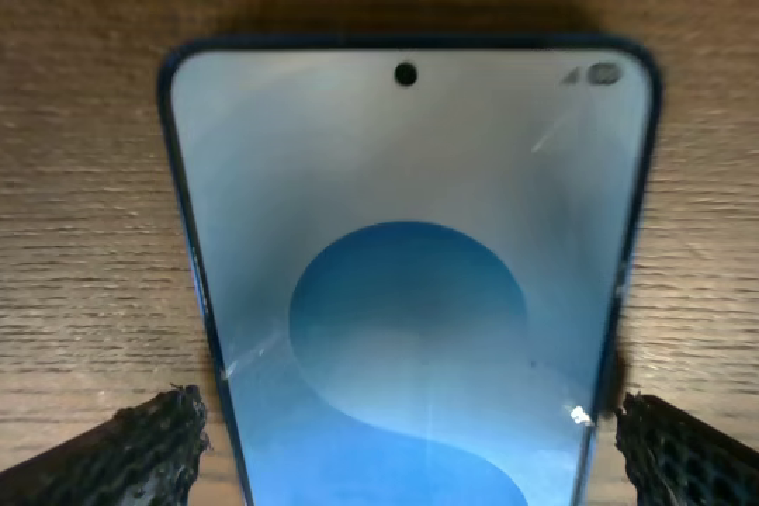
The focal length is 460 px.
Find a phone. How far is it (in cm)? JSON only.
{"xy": [411, 169], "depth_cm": 7.7}
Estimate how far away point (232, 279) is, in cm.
8.5
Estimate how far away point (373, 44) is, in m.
0.072
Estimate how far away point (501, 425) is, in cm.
9.8
